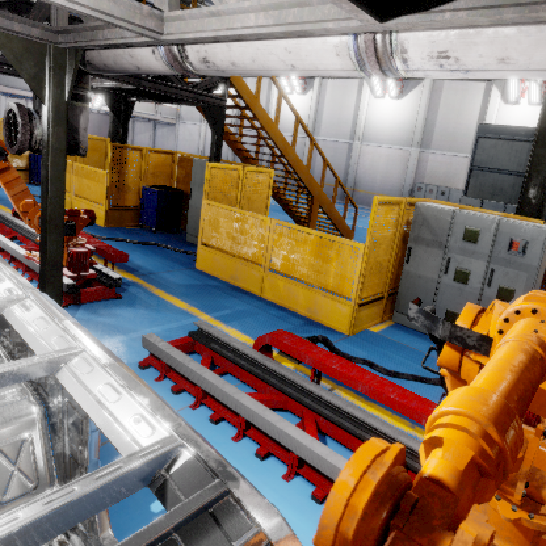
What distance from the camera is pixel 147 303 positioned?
7.04 metres

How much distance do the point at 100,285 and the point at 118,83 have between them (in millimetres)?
3423

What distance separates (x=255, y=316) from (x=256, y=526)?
19.5 feet

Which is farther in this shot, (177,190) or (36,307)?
(177,190)

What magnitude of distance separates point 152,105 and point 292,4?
38754 mm

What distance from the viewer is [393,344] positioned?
657cm

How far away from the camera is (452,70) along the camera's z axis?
6.96 feet

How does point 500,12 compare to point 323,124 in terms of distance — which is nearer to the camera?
point 500,12

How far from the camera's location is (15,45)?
4333 millimetres

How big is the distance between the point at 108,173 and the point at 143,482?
1149 centimetres

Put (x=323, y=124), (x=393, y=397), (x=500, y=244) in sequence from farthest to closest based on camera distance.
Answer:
1. (x=323, y=124)
2. (x=500, y=244)
3. (x=393, y=397)

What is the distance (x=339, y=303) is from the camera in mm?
6783

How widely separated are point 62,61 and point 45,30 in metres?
0.34

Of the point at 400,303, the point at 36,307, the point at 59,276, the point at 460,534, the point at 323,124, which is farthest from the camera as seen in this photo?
the point at 323,124

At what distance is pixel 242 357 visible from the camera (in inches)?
201

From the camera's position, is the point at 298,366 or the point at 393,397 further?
the point at 298,366

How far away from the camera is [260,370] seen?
15.6 feet

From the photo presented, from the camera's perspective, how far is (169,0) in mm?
3230

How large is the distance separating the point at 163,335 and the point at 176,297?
151 centimetres

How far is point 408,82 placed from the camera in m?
23.5

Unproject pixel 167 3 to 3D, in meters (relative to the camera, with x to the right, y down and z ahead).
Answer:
(-0.81, -2.10, 3.23)

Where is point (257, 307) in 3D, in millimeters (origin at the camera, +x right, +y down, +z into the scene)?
(-224, 581, 7425)

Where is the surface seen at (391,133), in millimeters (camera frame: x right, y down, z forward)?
(7359, -8636, 24689)
